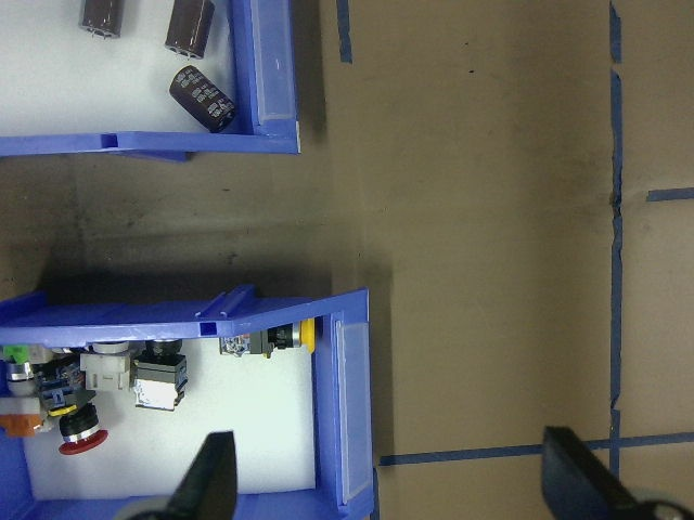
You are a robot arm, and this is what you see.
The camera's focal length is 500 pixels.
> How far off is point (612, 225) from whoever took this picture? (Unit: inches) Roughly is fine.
18 inches.
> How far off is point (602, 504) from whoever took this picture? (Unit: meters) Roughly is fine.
0.11 meters.
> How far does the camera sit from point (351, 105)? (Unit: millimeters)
440 millimeters.
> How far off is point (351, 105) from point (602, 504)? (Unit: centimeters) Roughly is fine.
38 centimeters.
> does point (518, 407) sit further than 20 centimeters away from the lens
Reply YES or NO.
YES.
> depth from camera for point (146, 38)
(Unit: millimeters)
418 millimeters.
